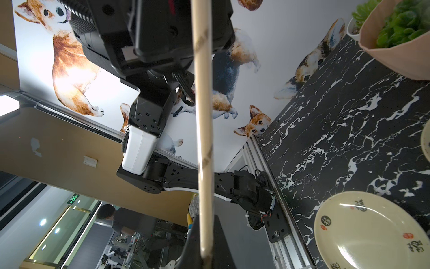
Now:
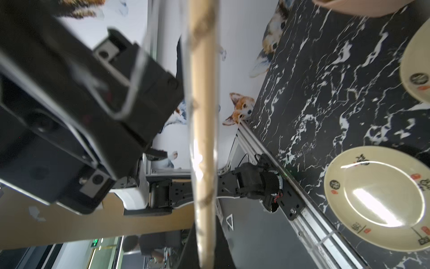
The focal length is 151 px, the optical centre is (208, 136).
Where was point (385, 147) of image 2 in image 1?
[387, 199]
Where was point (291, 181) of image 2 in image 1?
[283, 205]
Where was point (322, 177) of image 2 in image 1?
[315, 211]
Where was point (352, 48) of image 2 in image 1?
[381, 100]
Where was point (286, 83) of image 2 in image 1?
[307, 114]
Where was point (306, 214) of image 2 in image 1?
[289, 241]
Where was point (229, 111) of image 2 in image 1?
[244, 121]
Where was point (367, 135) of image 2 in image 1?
[372, 184]
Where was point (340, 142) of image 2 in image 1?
[343, 182]
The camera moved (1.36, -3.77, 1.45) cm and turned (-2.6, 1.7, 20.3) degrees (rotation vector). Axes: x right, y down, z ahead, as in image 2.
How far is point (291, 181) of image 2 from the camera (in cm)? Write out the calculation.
Same point in image 1: (283, 205)
Lens distortion: small, but non-square pixels can throw off triangulation
Depth by eye ≈ 42.3 cm
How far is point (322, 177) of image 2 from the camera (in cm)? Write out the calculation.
Same point in image 1: (315, 211)
Lens distortion: small, but non-square pixels can throw off triangulation
Depth by eye ≈ 34.5 cm
